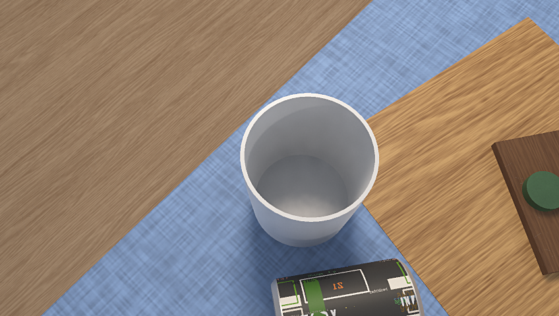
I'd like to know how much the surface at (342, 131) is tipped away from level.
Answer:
~88 degrees
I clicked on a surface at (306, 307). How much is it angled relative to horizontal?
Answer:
~13 degrees
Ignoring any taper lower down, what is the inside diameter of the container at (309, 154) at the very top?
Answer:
~4 inches
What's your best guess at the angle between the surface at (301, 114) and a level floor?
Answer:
~88 degrees
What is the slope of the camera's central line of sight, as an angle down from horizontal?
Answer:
~68 degrees
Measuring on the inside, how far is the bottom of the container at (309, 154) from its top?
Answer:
~4 inches
